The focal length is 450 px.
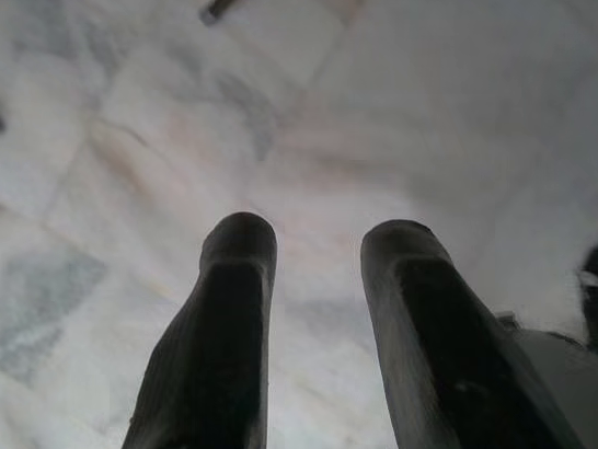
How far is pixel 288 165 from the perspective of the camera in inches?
25.67

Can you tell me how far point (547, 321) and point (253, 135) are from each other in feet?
1.569

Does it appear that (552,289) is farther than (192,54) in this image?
No

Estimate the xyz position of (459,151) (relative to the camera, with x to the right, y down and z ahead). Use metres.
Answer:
(0.222, -0.101, 0.623)

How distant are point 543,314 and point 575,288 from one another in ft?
0.176

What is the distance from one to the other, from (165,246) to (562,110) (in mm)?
593

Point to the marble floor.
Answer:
[427,85]

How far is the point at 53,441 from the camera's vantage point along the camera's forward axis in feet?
2.343

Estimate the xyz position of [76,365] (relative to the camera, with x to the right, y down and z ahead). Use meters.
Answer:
(-0.354, 0.224, 0.704)

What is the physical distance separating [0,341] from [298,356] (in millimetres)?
492

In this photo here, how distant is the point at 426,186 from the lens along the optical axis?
629mm

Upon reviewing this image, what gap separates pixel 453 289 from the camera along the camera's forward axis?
70 millimetres

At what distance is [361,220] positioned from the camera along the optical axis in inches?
25.21

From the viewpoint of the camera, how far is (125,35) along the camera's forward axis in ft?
2.274

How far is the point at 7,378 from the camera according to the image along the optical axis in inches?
28.39

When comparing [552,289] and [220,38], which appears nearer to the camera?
[552,289]

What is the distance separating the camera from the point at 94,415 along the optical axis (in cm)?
70.2
